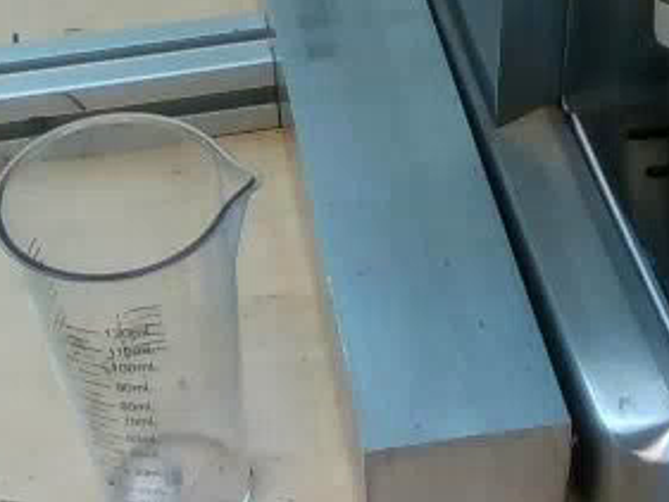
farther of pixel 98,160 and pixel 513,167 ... Pixel 513,167
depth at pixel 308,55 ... 0.46 metres
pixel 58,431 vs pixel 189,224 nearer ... Pixel 189,224
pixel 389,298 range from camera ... 0.38 metres
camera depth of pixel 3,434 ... 0.43 metres
